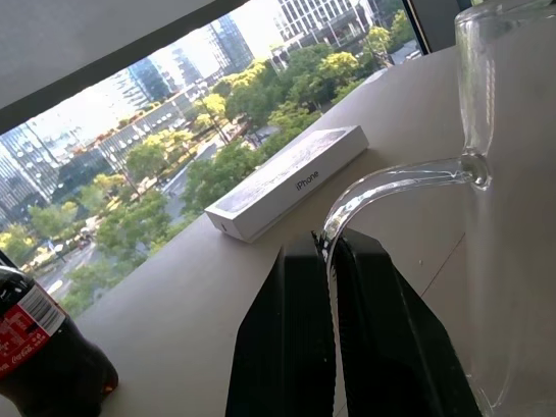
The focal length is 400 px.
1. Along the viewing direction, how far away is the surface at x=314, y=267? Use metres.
0.076 metres.
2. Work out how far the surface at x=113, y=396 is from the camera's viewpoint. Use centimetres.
28.8 centimetres.
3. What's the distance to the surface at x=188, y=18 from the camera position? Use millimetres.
660 millimetres.
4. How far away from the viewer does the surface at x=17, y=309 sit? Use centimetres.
25.3 centimetres.
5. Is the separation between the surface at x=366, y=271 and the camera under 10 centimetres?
Yes.
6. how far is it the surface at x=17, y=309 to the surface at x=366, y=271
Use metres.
0.259 metres.
